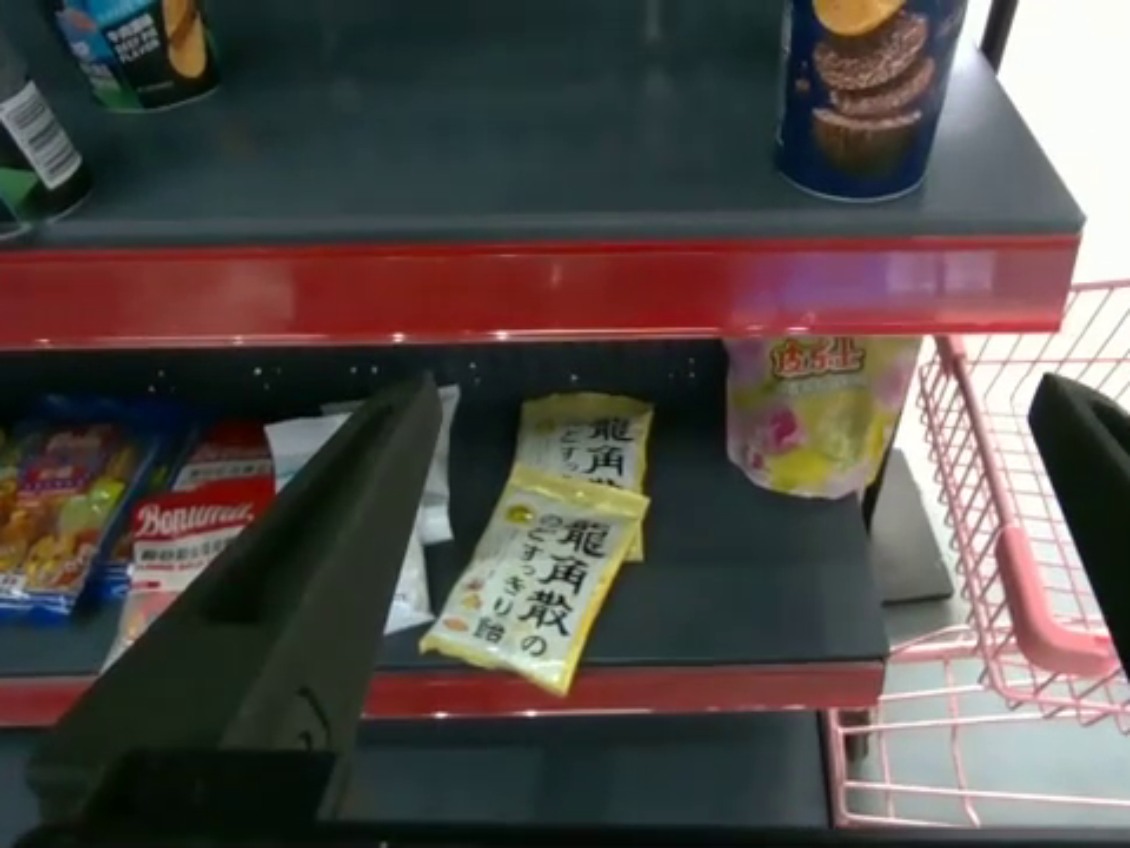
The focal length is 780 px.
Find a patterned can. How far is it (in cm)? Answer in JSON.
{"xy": [867, 48], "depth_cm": 27.5}
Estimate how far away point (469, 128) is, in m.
0.366
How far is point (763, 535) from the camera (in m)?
0.702
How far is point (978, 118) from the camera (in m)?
0.364
